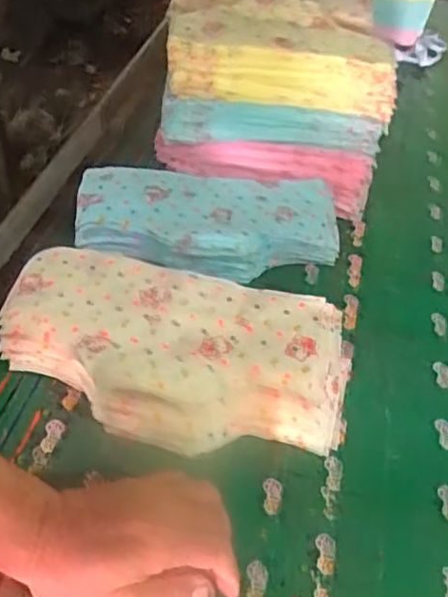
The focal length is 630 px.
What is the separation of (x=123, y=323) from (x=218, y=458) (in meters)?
0.150

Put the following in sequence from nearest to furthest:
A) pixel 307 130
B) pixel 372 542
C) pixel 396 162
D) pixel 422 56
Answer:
1. pixel 372 542
2. pixel 307 130
3. pixel 396 162
4. pixel 422 56

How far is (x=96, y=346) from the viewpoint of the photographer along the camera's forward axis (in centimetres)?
55.8

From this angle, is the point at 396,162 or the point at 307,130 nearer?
the point at 307,130

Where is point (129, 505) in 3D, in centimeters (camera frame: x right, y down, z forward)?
(-6.2, 13.5, 40.9)

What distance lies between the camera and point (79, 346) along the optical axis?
1.831ft

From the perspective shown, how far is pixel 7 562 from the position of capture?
380 mm

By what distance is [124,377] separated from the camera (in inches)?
20.91

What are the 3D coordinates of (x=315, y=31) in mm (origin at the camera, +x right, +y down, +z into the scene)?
(121, -355, 842)

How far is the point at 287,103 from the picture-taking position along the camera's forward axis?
0.827 m

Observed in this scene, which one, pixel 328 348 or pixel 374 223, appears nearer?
pixel 328 348

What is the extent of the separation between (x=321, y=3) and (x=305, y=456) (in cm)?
64.8

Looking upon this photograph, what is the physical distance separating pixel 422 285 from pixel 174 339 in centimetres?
35.7

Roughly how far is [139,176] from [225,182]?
0.374ft

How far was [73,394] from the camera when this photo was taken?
23.49 inches

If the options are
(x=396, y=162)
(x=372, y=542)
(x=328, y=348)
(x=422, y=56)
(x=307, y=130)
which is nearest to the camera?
(x=372, y=542)

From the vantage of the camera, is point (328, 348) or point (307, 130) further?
point (307, 130)

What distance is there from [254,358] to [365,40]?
55.2 cm

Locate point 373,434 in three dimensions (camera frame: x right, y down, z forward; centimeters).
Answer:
(14.7, 13.5, 62.9)

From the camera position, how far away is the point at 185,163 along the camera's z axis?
2.902 ft

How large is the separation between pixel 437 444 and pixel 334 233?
28.4cm

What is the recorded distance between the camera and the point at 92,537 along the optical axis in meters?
0.387

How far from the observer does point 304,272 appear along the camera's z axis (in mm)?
771
